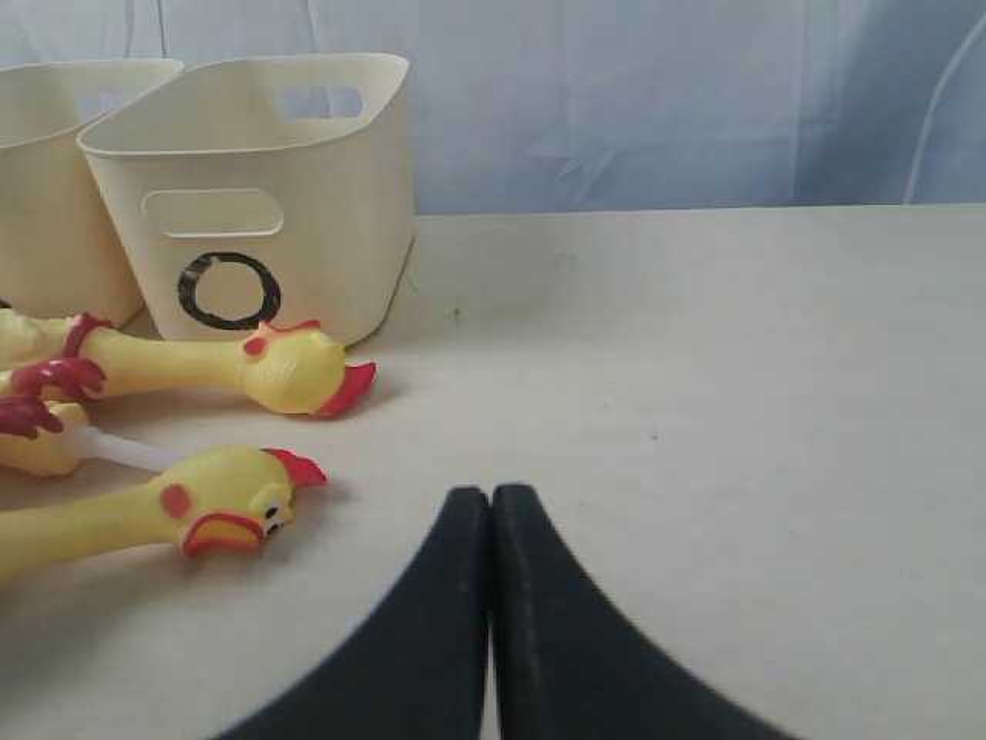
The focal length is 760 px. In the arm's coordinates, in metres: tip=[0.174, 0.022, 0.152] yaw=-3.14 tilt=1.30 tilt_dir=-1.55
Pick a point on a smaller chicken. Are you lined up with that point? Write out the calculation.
Smaller chicken: at (224, 497)
Going straight down, the gripper lands: below the image
Gap right in the image ≈ -0.124 m
Gap up in the image ≈ 0.157 m
Image right, in the arm's axes = (cos(yaw), sin(yaw)) = (cos(-3.14), sin(-3.14)) = (-1.000, -0.002)
Image up, in the arm's axes = (-sin(yaw), cos(yaw)) = (0.002, -1.000)
Move = gap right * image right + gap up * image up = -0.124 * (-1.000, -0.002) + 0.157 * (0.002, -1.000) = (0.124, -0.157) m
New position = tip + move = (0.174, 0.022) + (0.124, -0.157) = (0.298, -0.135) m
Distance to move = sqrt(0.124^2 + (-0.157)^2) = 0.200 m
Lined up (within 0.02 m)? 0.200 >= 0.02, so no
